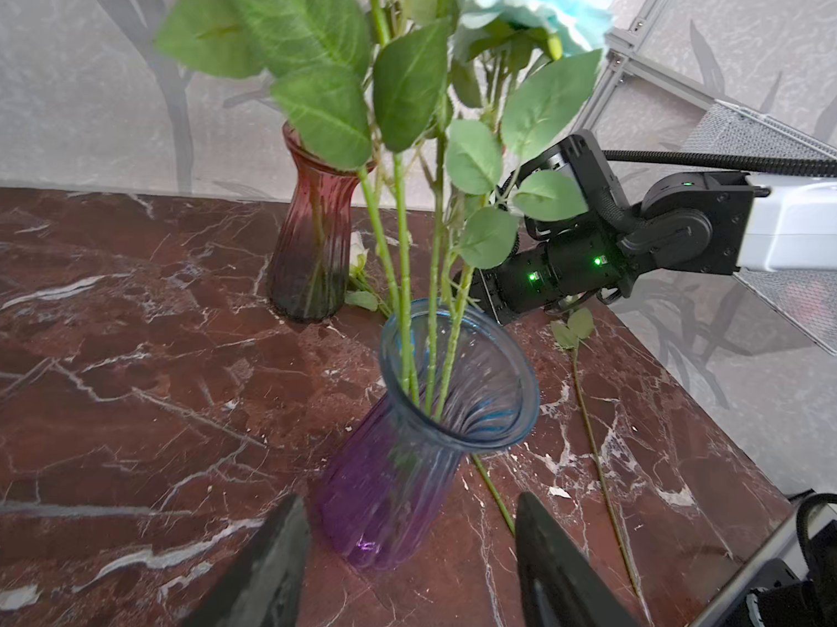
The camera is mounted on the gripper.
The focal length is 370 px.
**Question:** In the camera's view, which way, right or left, should the reddish vase located at (309,261) be pushed to move it toward the gripper?
**Answer:** right

**Question:** Is it false that the purple vase located at (391,471) is closer to the camera than the reddish vase located at (309,261)?
**Answer:** no

**Question:** If the photo were a map with north at the top, would the purple vase located at (391,471) be north of the reddish vase located at (309,261)?
**Answer:** no

**Question:** Would shifting the gripper to the left, as the camera sees it, shrink its sideways misalignment with the reddish vase located at (309,261)?
**Answer:** yes

**Question:** If you convert top-origin pixel y to y-up coordinates using y' = height - y, which has the smaller y', the purple vase located at (391,471) or the reddish vase located at (309,261)?
**Answer:** the purple vase

